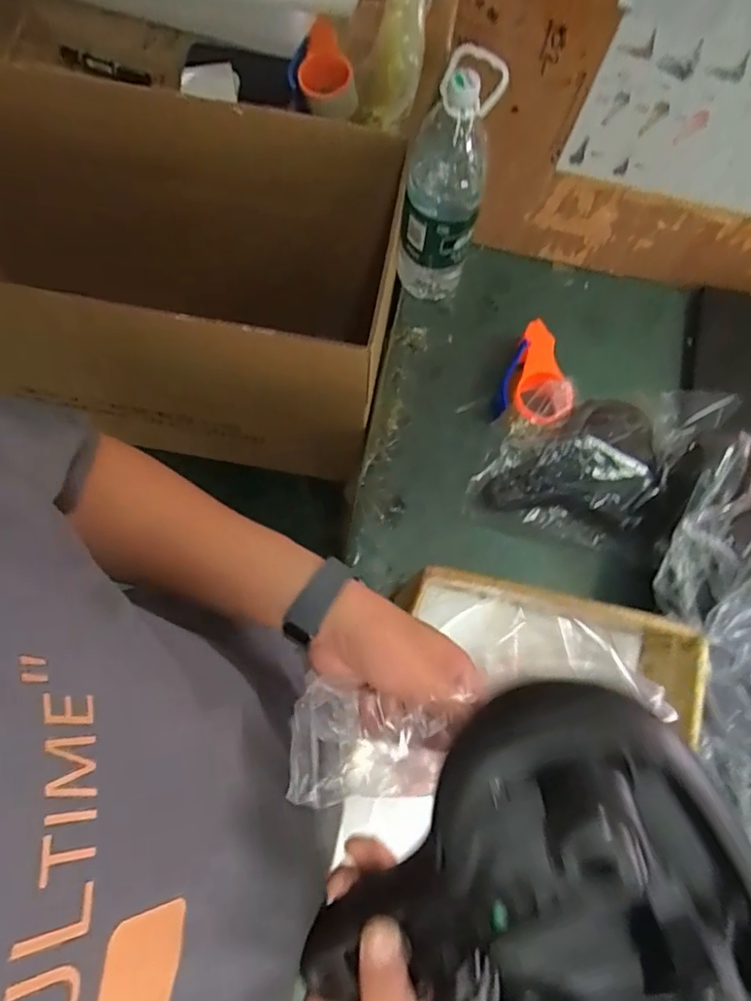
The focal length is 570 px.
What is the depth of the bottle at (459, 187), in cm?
75.2
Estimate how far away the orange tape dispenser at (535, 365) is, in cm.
79.9
